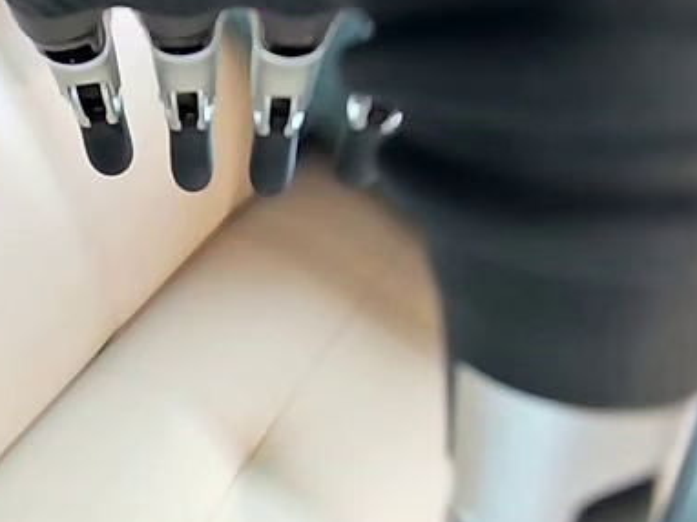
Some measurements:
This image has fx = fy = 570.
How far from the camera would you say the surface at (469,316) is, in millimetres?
69 mm
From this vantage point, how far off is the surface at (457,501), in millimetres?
85 mm
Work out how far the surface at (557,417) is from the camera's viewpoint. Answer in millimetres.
69 mm
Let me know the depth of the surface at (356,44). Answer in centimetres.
6.5 cm
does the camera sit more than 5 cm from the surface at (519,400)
yep
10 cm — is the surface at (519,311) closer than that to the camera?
yep
